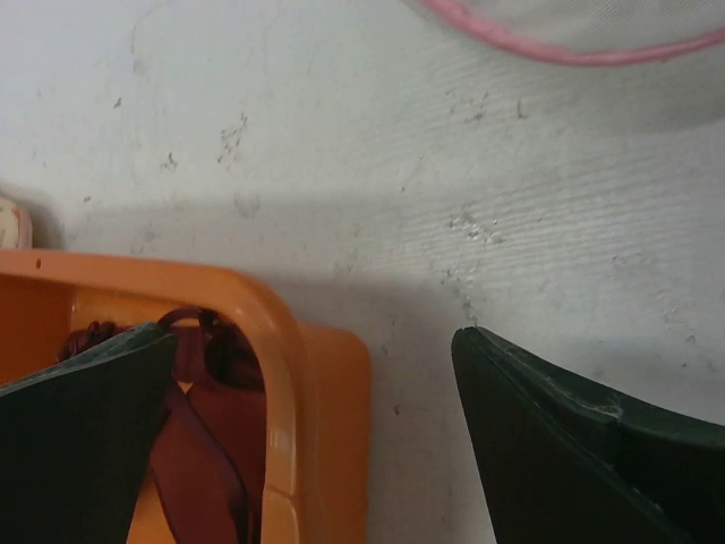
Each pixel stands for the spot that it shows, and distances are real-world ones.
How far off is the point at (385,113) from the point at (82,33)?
Straight line: 35.5 cm.
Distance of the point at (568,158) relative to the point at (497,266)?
About 5.5 cm.
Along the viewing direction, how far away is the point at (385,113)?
26.4 cm.
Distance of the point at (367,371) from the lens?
About 26.4 cm.
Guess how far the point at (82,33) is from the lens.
About 43.8 cm from the camera.
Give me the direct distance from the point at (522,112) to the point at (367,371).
approx 14.7 cm
